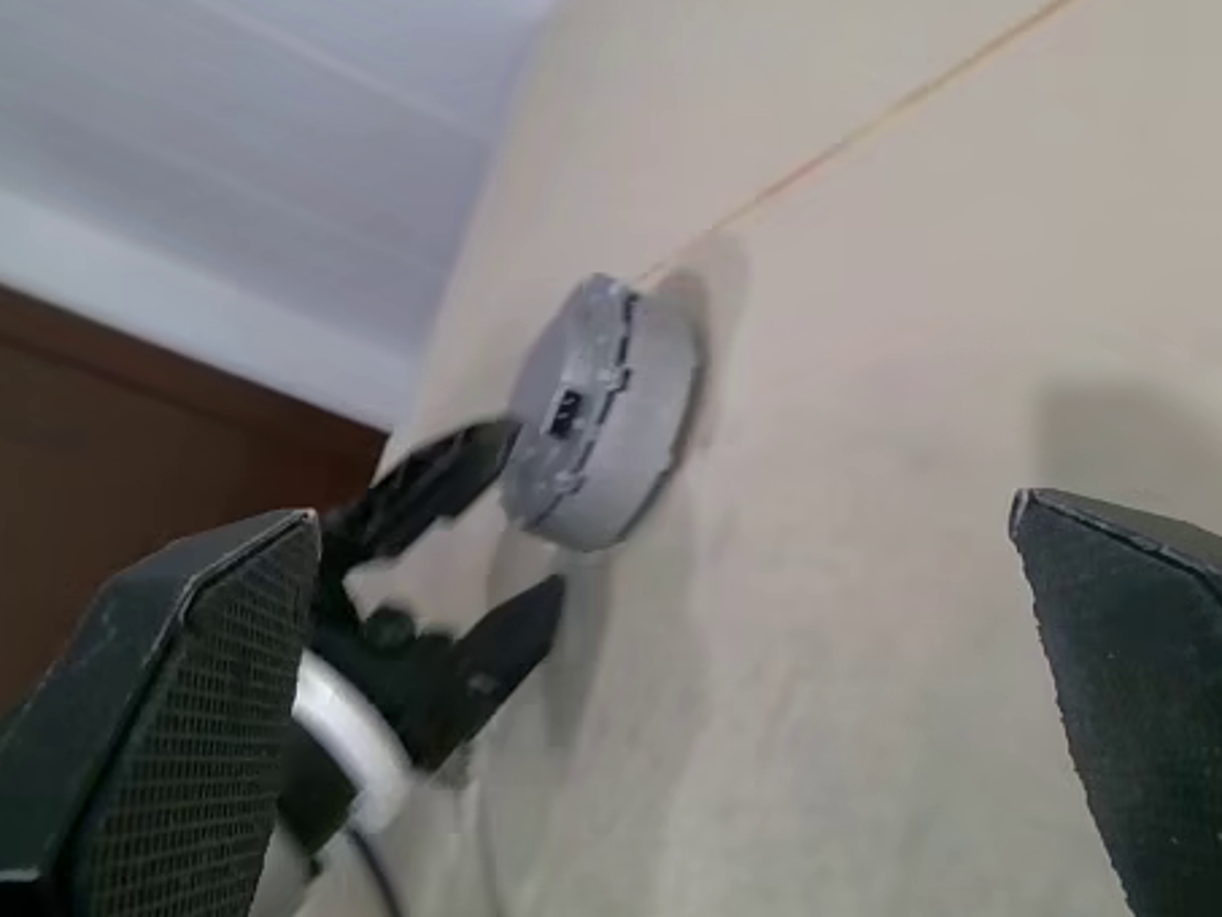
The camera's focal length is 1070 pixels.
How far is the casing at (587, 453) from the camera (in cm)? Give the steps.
True size ≈ 8.3 cm
Opposite edges: (560, 547), (635, 290)
Size in pixels = √((635 - 560)² + (547 - 290)²) = 268 px
Distance from the camera = focal length × true size / size in pixels = 1070 × 8.3 / 268 = 33.1 cm
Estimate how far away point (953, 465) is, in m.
0.202
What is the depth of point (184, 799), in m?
0.070
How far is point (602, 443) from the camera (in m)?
0.314
